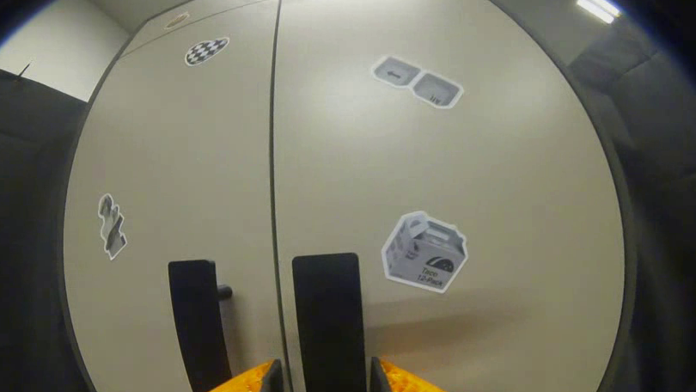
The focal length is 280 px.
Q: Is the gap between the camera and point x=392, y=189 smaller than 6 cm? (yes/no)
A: no
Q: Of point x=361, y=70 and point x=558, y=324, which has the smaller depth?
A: point x=558, y=324
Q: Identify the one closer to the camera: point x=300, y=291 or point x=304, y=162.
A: point x=300, y=291
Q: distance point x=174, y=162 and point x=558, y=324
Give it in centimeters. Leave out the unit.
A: 29.4
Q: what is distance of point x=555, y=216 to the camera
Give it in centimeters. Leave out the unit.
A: 13.7
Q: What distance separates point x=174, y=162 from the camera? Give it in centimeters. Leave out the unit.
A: 18.0
